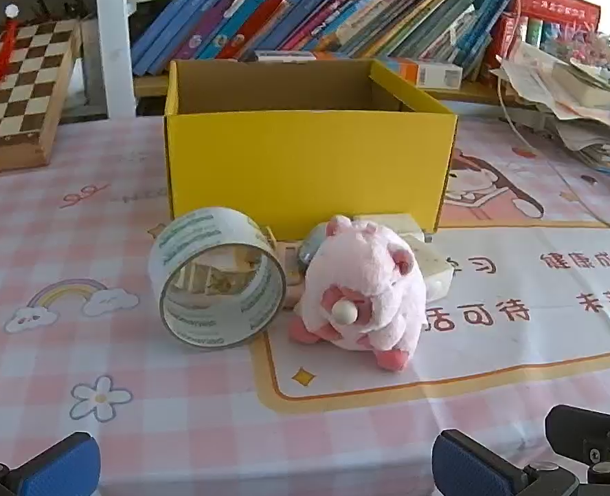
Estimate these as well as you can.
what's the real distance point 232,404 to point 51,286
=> 19.1 centimeters
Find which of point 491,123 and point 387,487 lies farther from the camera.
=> Point 491,123
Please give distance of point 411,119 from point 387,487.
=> 27.9 centimeters
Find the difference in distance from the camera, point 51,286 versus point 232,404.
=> 8.4 centimeters
